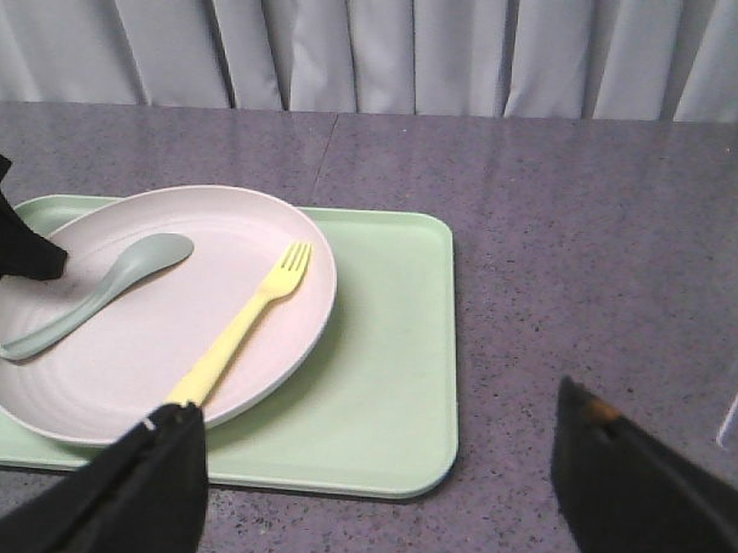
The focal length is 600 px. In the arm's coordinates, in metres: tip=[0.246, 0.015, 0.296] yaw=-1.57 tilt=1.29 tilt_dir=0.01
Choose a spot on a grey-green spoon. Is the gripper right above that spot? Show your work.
Grey-green spoon: at (155, 252)
Where the gripper would land: below the image
Error right in the image ~ -0.169 m
Error up in the image ~ 0.300 m
Image right, in the arm's axes = (cos(yaw), sin(yaw)) = (cos(-1.57), sin(-1.57)) = (0.001, -1.000)
Image up, in the arm's axes = (-sin(yaw), cos(yaw)) = (1.000, 0.001)
Move = error right * image right + error up * image up = -0.169 * (0.001, -1.000) + 0.300 * (1.000, 0.001) = (0.300, 0.169) m
Goal = tip + move = (0.246, 0.015) + (0.300, 0.169) = (0.546, 0.184) m
Length of the move = sqrt(0.300**2 + 0.169**2) = 0.344 m
Lined up (within 0.02 m)? 0.344 >= 0.02, so no
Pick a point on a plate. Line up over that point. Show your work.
Plate: at (84, 389)
Where the gripper would land: below the image
Error right in the image ~ -0.183 m
Error up in the image ~ 0.180 m
Image right, in the arm's axes = (cos(yaw), sin(yaw)) = (cos(-1.57), sin(-1.57)) = (0.001, -1.000)
Image up, in the arm's axes = (-sin(yaw), cos(yaw)) = (1.000, 0.001)
Move = error right * image right + error up * image up = -0.183 * (0.001, -1.000) + 0.180 * (1.000, 0.001) = (0.180, 0.183) m
Goal = tip + move = (0.246, 0.015) + (0.180, 0.183) = (0.426, 0.198) m
Length of the move = sqrt(0.180**2 + 0.183**2) = 0.257 m
Lined up to begin with (within 0.02 m)? 0.257 >= 0.02, so no
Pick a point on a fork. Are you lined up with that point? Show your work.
Fork: at (279, 285)
Where the gripper would land: below the image
Error right in the image ~ -0.074 m
Error up in the image ~ 0.273 m
Image right, in the arm's axes = (cos(yaw), sin(yaw)) = (cos(-1.57), sin(-1.57)) = (0.001, -1.000)
Image up, in the arm's axes = (-sin(yaw), cos(yaw)) = (1.000, 0.001)
Move = error right * image right + error up * image up = -0.074 * (0.001, -1.000) + 0.273 * (1.000, 0.001) = (0.273, 0.074) m
Goal = tip + move = (0.246, 0.015) + (0.273, 0.074) = (0.519, 0.089) m
Length of the move = sqrt(0.273**2 + 0.074**2) = 0.283 m
Lined up (within 0.02 m)? 0.283 >= 0.02, so no
